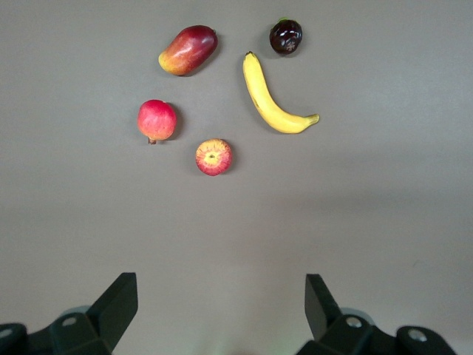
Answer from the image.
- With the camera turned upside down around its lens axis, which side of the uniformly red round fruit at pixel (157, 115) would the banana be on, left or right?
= left
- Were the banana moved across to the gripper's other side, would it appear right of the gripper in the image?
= no
